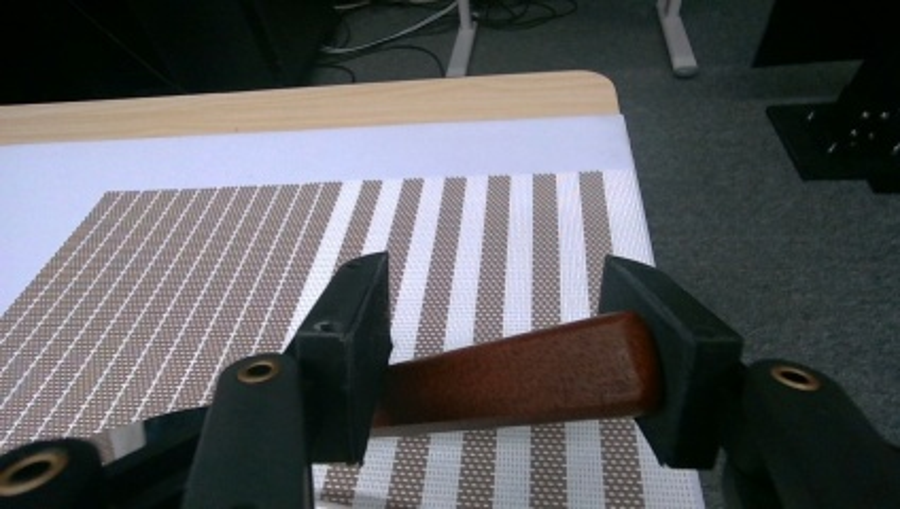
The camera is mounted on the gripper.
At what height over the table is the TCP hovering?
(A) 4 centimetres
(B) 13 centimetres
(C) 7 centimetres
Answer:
(C)
